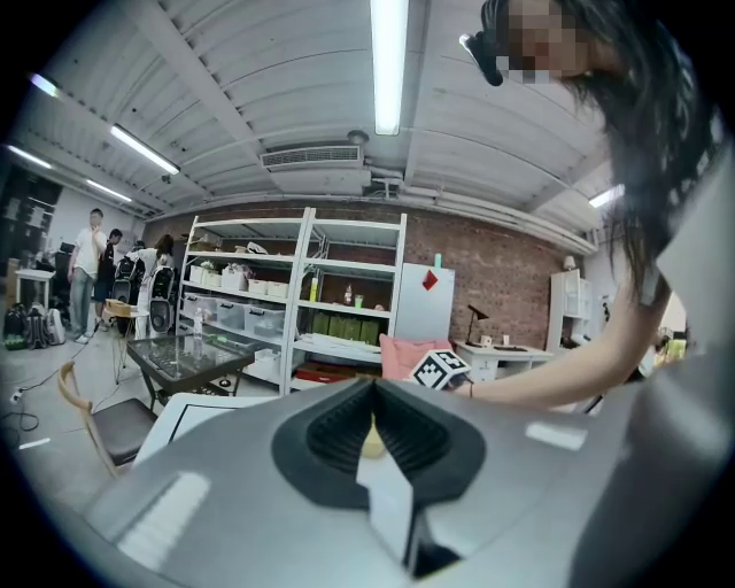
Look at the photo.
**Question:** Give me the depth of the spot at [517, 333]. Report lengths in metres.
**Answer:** 2.234

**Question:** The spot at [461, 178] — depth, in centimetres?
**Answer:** 202.1

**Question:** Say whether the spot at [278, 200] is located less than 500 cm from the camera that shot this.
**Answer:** yep

